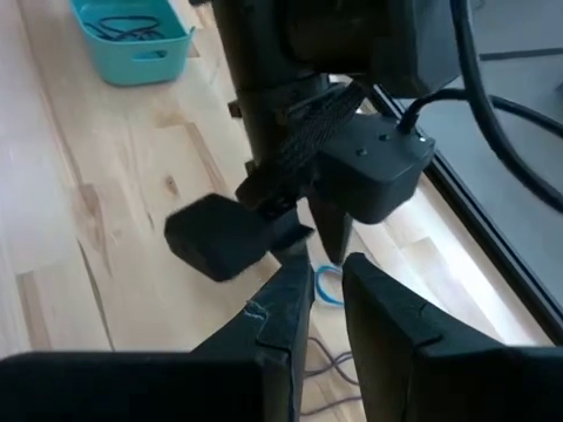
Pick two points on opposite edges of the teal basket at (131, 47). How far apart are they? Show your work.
Real size ~ 9.2 cm
Edge pixels: (86, 43), (189, 43)
Size in pixels = 189 - 86 = 103 px
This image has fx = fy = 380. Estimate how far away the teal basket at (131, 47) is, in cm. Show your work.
Distance from the camera = focal length * real size / size in pixels = 380 * 9.2 / 103 = 33.9 cm
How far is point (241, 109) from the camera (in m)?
0.229
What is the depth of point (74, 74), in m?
0.380
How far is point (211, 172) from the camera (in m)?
0.364
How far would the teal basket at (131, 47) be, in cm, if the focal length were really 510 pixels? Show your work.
Distance from the camera = focal length * real size / size in pixels = 510 * 9.2 / 103 = 45.6 cm
